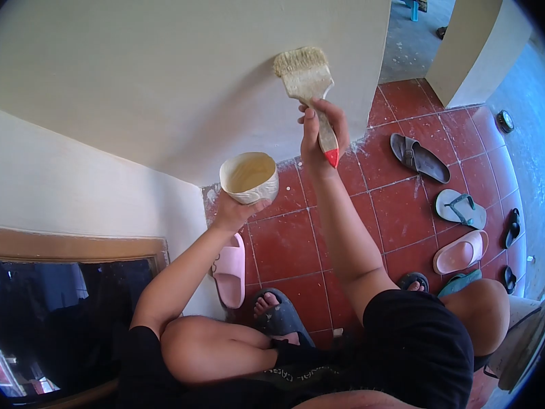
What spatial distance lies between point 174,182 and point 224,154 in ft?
0.573

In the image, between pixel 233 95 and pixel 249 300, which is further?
pixel 249 300

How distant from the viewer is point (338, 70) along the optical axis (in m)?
0.307

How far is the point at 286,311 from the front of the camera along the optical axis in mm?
564

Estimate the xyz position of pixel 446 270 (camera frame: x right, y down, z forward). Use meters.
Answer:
(0.557, 0.212, 0.467)

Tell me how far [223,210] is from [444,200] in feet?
2.122

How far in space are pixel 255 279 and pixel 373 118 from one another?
66.5 cm

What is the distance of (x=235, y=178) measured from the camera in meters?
0.405

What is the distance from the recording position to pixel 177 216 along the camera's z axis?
555mm

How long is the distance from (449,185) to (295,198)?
1.751ft

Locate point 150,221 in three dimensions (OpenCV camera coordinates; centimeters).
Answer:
(-29.3, 4.4, 44.3)

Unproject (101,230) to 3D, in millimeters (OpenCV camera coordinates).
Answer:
(-313, 51, 287)

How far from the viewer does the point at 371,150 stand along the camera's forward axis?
1.988 ft

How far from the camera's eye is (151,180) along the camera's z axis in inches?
18.47

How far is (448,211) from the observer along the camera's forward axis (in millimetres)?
478

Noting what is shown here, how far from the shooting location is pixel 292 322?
55.0 centimetres

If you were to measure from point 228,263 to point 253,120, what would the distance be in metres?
0.415

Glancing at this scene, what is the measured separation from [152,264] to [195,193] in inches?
11.93

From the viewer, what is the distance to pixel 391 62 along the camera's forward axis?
61.4cm
